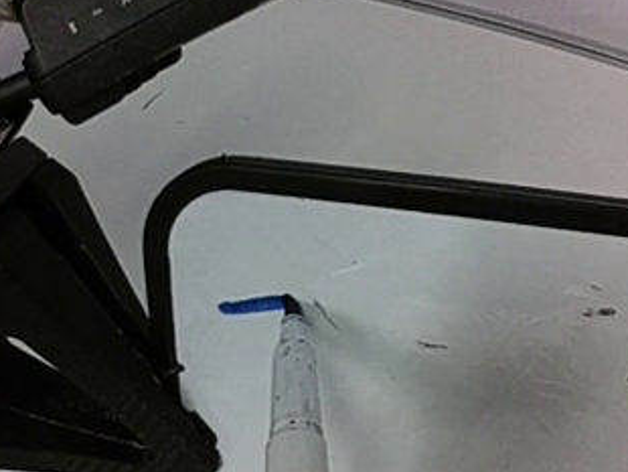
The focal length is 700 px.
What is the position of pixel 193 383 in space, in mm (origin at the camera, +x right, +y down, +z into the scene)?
(-27, 33, 153)

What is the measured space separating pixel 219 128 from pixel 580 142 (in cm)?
24.3

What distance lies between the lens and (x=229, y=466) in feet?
0.529

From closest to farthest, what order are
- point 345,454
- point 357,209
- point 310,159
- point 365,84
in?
point 357,209
point 345,454
point 310,159
point 365,84

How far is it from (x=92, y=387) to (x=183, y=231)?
0.129 feet

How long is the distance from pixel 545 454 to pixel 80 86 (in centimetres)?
12.0

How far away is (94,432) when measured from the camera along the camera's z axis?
156 mm

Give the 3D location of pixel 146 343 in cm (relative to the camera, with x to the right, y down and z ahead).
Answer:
(-3.8, 2.5, 15.5)

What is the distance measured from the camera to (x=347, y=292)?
137 millimetres

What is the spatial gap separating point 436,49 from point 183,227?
416 millimetres

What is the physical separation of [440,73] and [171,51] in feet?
1.305

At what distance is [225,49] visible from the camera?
0.543 m

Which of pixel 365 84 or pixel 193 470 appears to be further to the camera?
pixel 365 84

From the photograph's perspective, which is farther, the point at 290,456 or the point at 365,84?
the point at 365,84

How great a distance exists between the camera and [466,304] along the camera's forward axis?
13.3cm

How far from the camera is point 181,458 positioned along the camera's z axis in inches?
6.12

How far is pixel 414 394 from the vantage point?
0.467 ft

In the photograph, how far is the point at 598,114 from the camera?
0.444 metres

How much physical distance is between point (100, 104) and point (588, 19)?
49.9 centimetres

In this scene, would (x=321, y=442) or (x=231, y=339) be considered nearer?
(x=321, y=442)

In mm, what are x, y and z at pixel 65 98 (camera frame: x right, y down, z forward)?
(-43, -24, 115)

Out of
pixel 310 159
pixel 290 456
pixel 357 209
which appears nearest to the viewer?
pixel 290 456

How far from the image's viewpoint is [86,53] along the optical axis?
111 mm
